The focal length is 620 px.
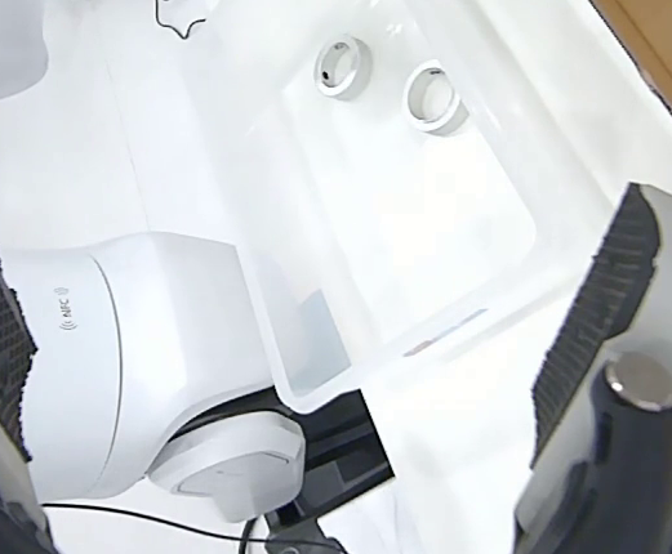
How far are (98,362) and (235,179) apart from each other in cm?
17.7

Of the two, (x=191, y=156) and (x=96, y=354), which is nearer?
(x=96, y=354)

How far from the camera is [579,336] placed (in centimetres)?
9.1

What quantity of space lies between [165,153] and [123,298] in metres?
1.63

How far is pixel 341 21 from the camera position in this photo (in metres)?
0.48

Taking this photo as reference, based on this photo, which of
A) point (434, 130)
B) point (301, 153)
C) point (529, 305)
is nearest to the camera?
point (529, 305)

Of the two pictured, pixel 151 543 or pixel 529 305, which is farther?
pixel 151 543

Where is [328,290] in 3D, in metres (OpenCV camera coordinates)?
(-0.011, 0.011, 0.481)

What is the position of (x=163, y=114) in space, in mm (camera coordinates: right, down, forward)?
(-606, -549, 2043)

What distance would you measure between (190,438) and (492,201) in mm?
330

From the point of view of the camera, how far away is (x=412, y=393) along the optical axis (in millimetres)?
436

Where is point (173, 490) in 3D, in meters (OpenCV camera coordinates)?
(-0.151, 0.192, 0.573)

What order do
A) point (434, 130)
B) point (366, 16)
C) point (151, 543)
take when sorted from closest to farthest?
1. point (434, 130)
2. point (366, 16)
3. point (151, 543)

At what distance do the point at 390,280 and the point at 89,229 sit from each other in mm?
2218

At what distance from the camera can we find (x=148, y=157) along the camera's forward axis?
210.2 cm

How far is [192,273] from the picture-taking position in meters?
0.54

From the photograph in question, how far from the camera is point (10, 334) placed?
101 mm

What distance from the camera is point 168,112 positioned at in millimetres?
2020

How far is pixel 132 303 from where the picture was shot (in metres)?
0.51

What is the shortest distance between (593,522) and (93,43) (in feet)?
9.28

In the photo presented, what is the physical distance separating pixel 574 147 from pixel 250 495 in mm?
486

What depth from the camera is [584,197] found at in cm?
34.6

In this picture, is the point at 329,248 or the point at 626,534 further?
the point at 329,248
